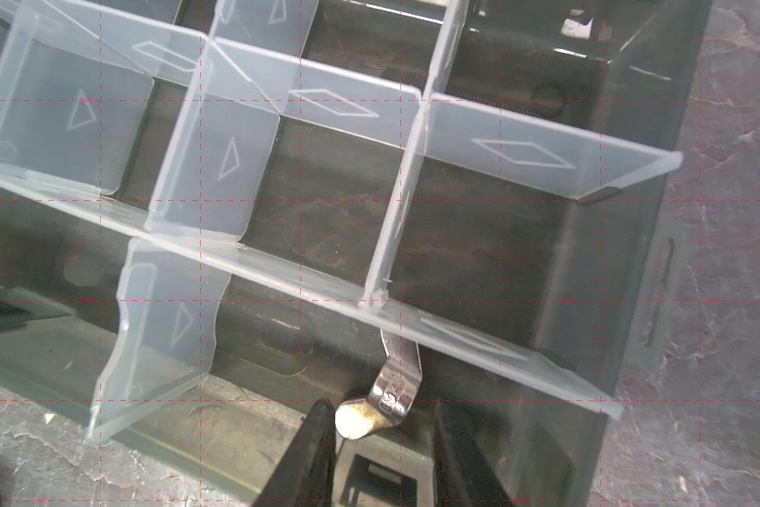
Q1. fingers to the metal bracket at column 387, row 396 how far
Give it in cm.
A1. Roughly 3.1 cm

